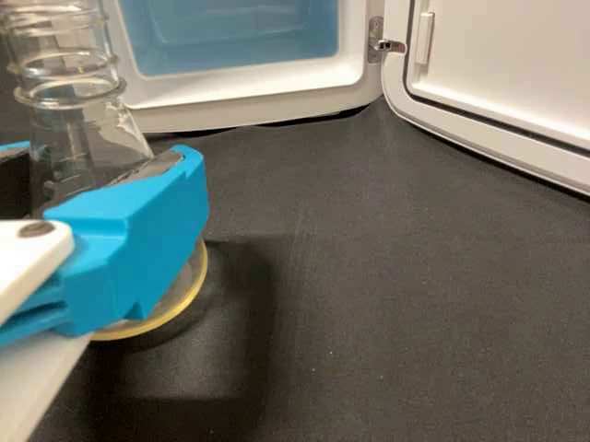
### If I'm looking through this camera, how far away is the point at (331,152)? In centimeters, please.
Roughly 31 centimeters from the viewpoint.

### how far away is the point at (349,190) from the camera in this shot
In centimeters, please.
Around 27 centimeters.

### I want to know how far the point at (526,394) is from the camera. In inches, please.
That's 6 inches.

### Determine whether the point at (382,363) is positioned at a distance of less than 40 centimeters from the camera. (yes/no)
yes

